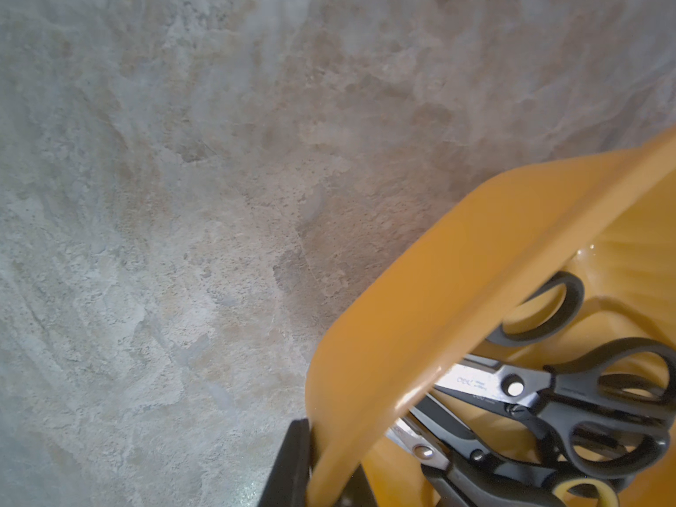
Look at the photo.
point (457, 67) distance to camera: 12.0 cm
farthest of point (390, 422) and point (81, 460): Point (81, 460)
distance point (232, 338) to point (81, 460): 12.7 cm
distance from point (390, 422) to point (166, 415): 15.7 cm
